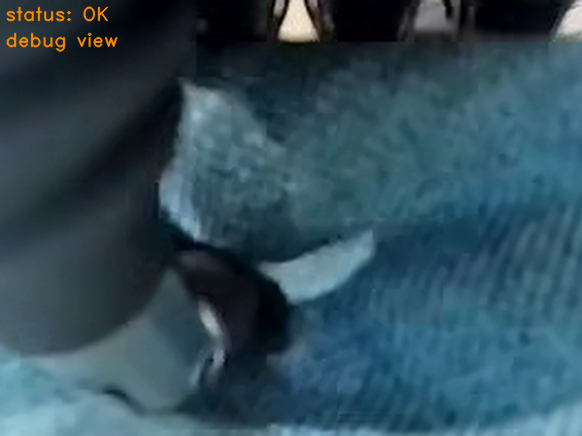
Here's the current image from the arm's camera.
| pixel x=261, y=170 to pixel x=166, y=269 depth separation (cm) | 2.7 |
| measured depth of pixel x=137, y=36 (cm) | 6.0 |
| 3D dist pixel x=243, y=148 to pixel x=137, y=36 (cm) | 4.6 |
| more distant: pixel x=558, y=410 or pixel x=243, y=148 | pixel x=243, y=148 |
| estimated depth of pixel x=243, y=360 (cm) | 9.2 |
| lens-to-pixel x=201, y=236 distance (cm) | 10.5 |
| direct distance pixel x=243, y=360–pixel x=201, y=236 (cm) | 2.2 |
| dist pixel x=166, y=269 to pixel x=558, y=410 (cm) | 5.2 |
